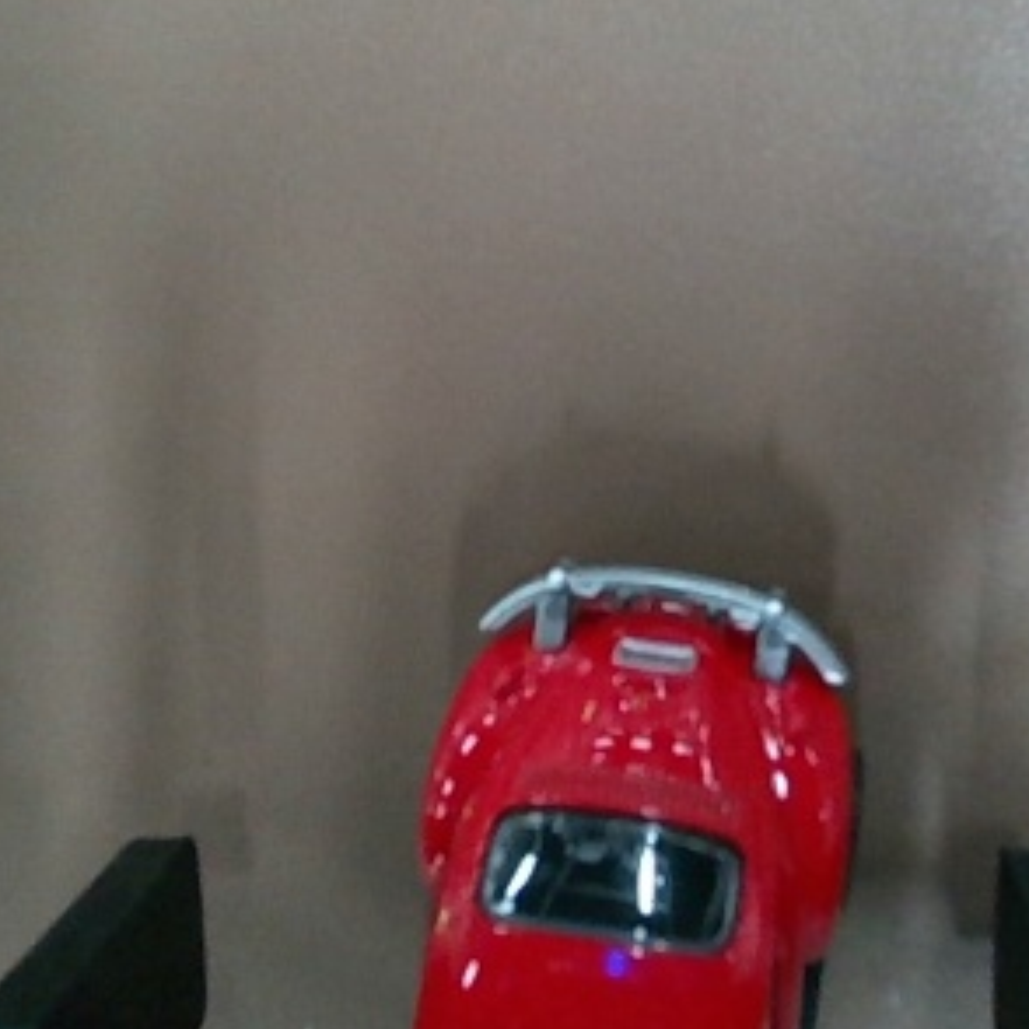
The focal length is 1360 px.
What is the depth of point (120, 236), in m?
0.16
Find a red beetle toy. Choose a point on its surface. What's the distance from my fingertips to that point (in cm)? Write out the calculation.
Where the fingertips would meet: at (612, 883), depth ~ 16.4 cm
Red beetle toy: at (621, 918), depth ~ 12.2 cm
Ahead = object depth - fingertip depth = 12.2 - 16.4 = -4.2 cm
Right of the fingertips ~ 0.4 cm
Down from the fingertips ~ -1.2 cm
Distance = sqrt(ahead**2 + right**2 + down**2) = sqrt((-4.2)**2 + 0.4**2 + (-1.2)**2) = 4.4 cm
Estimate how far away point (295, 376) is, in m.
0.16
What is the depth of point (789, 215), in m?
0.15
